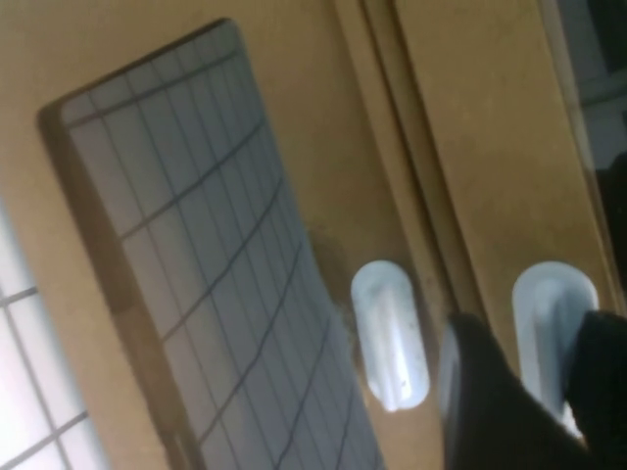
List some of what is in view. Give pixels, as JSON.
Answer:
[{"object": "window", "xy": [197, 246]}]

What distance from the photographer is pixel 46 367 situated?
0.709 ft

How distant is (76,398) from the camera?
22.3cm

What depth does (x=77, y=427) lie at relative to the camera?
220mm

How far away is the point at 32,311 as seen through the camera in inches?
8.50

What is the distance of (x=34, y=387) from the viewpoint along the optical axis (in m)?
0.21

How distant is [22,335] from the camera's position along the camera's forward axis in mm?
211

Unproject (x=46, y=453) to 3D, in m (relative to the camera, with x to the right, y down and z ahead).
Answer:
(-0.091, 0.075, 0.210)

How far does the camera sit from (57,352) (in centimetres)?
22.0

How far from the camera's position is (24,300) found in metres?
0.21
